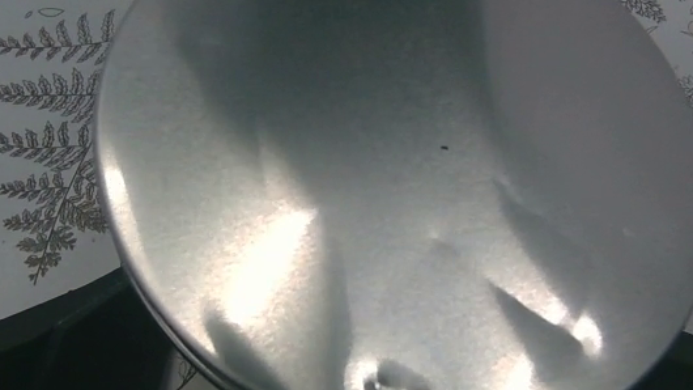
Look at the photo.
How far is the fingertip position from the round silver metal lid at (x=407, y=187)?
about 9 cm
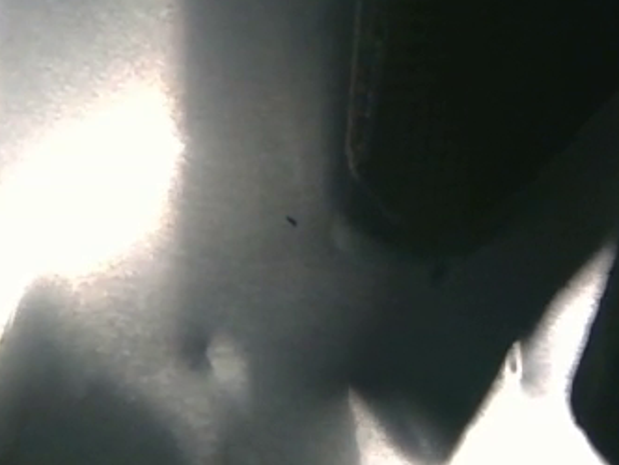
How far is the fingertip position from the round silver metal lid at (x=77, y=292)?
about 10 cm
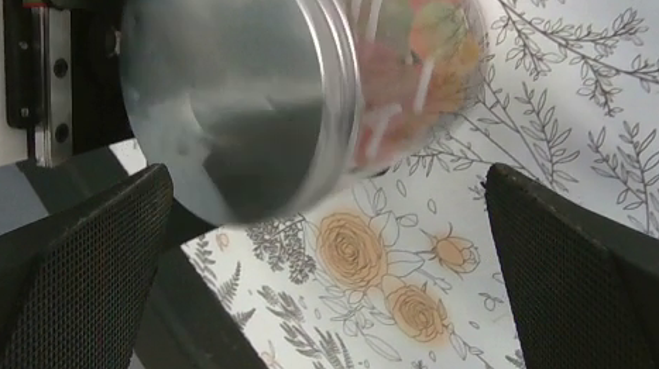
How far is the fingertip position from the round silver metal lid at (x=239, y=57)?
about 4 cm
